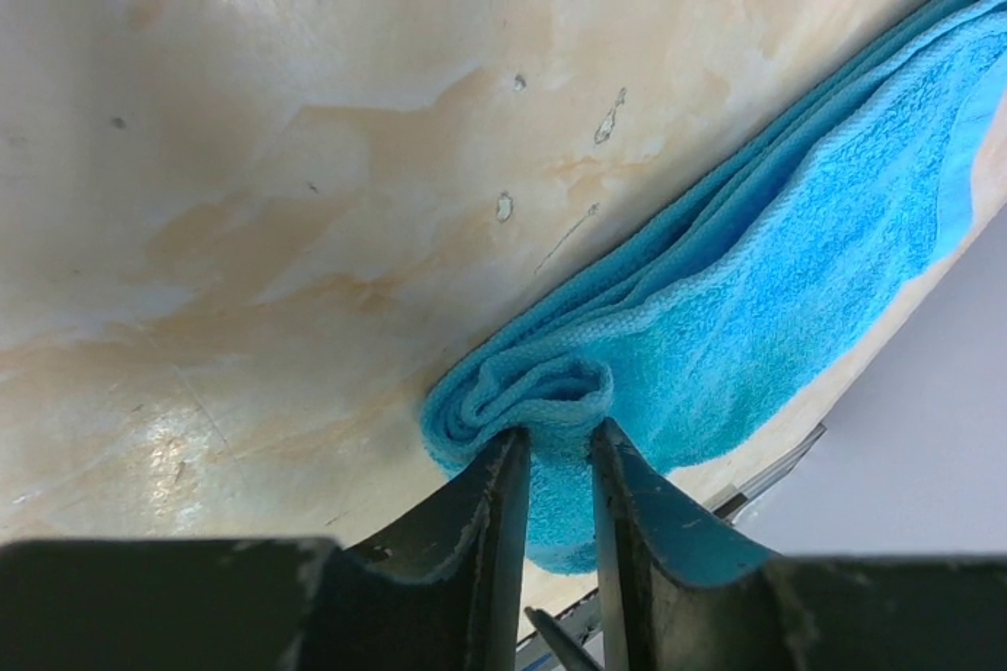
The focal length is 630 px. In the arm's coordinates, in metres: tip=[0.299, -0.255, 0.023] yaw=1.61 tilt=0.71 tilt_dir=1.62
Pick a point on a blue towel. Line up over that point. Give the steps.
Blue towel: at (676, 342)
Spot straight below the gripper: (556, 431)
Offset right in the picture ≈ 0.037 m
Offset up in the picture ≈ 0.008 m
Picture right, in the arm's axes = (cos(yaw), sin(yaw)) = (cos(1.61), sin(1.61)) = (-0.039, 0.999)
Picture up, in the arm's axes = (-sin(yaw), cos(yaw)) = (-0.999, -0.039)
Move = offset right * picture right + offset up * picture up = 0.037 * (-0.039, 0.999) + 0.008 * (-0.999, -0.039) = (-0.009, 0.037) m
Target = tip + move = (0.299, -0.255) + (-0.009, 0.037) = (0.290, -0.218) m
Length of the move = sqrt((-0.009)^2 + 0.037^2) = 0.038 m
Lined up to begin with (within 0.02 m)? 0.038 >= 0.02, so no
